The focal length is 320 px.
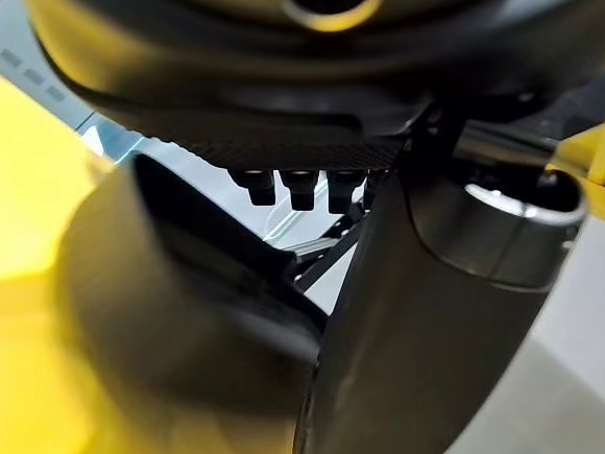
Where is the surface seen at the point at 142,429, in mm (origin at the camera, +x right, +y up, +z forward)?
(-41, -53, 84)

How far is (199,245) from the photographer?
0.12 metres

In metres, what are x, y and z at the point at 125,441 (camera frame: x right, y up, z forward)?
(-0.044, -0.054, 0.081)

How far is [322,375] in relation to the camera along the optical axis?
0.07 metres

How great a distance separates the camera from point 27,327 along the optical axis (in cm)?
6.6

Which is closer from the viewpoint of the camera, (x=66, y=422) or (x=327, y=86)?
(x=327, y=86)

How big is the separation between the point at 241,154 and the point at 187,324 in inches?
1.61

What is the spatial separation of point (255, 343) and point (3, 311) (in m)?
0.07

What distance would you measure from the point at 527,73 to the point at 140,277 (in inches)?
3.37

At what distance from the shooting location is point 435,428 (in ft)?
0.20

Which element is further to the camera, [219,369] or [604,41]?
[219,369]

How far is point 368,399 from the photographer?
6.5 centimetres

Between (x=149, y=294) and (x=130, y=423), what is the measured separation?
0.04 metres

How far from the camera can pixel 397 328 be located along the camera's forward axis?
57mm

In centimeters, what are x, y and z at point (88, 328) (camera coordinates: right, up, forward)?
(-4.5, -2.2, 7.0)

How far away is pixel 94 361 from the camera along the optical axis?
0.07 metres

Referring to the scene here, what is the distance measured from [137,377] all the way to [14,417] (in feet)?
0.09

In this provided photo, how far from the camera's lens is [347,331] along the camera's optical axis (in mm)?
66

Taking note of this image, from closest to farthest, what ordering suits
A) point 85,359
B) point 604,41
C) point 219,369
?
point 604,41, point 85,359, point 219,369

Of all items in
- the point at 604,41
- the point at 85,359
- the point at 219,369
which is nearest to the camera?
the point at 604,41

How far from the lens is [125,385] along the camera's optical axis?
3.50 inches
